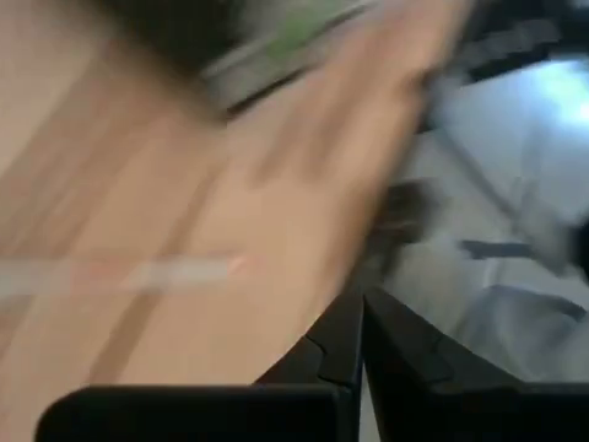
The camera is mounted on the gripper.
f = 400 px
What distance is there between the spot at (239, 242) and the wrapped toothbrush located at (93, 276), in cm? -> Around 9.5 cm, point to point.
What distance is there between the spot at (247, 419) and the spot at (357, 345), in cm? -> Around 3.8 cm, point to point.
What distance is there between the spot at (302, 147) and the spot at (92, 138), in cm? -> Around 15.0 cm, point to point.
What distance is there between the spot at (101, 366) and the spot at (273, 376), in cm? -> Around 22.4 cm, point to point.
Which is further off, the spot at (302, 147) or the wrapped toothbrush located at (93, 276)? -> Farther: the spot at (302, 147)
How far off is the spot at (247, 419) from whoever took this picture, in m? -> I'd estimate 0.036 m.
